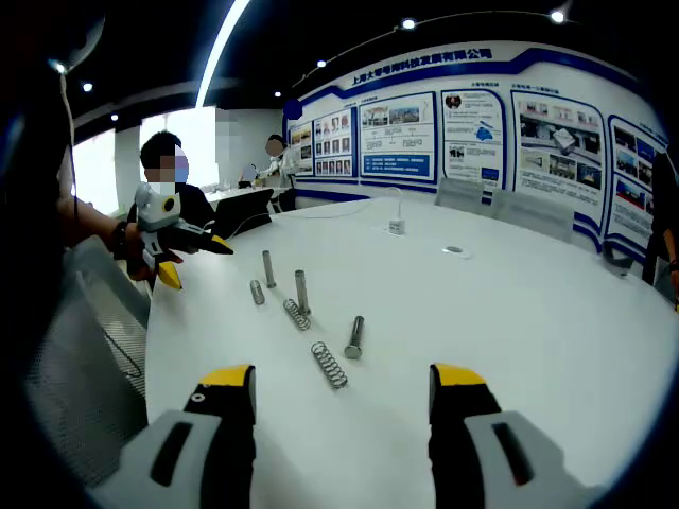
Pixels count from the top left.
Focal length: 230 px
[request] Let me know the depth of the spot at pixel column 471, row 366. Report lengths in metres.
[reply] About 0.181 m
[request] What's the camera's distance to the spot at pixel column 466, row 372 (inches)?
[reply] About 3.4 in
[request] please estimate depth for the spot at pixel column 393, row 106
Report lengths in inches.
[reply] About 84.0 in
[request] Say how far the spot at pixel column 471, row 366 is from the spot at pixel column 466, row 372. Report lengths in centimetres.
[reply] About 13.0 cm
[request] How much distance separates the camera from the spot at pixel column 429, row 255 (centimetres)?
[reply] About 45.2 cm
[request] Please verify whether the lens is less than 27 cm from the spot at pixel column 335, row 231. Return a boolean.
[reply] False
